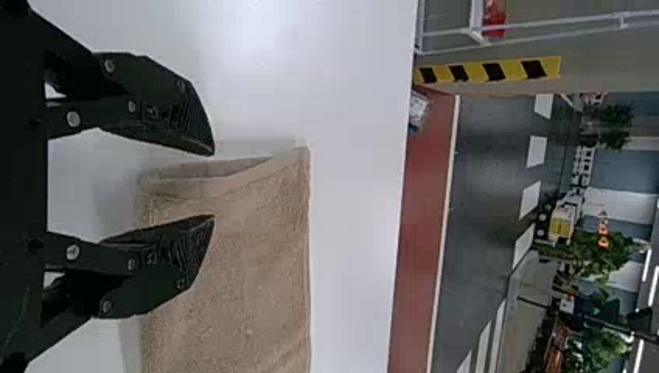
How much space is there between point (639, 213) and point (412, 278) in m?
12.734

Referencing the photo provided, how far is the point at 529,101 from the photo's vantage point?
521.3cm

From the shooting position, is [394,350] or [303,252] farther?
[394,350]

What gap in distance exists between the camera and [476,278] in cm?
414.7

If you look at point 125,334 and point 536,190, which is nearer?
point 125,334

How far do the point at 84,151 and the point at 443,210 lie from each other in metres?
3.010

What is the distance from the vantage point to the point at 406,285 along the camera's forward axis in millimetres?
2566

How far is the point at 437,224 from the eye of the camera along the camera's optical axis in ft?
9.564

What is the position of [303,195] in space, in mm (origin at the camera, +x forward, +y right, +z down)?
(351, -27, 10)

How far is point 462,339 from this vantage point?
4.007 metres

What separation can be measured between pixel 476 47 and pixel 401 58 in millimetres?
1628

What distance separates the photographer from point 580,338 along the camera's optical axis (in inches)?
417.38

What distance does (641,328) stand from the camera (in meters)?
4.888

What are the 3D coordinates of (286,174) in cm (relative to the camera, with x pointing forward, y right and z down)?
(33.3, -4.2, -1.0)

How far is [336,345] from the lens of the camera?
1.461 feet

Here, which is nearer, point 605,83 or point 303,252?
point 303,252

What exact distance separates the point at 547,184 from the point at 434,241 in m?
6.799
